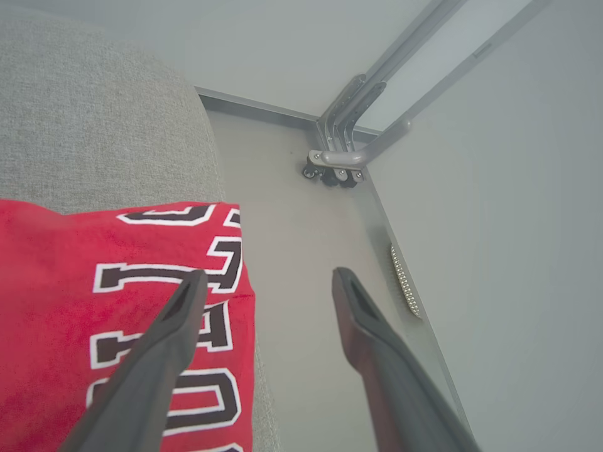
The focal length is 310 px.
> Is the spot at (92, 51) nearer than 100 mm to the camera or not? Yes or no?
no
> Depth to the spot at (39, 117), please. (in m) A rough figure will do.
about 0.19 m
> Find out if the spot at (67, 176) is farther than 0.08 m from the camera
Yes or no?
yes
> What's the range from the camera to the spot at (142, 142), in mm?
about 234 mm
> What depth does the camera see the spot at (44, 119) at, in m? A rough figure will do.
about 0.19 m
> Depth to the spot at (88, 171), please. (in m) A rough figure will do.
about 0.20 m
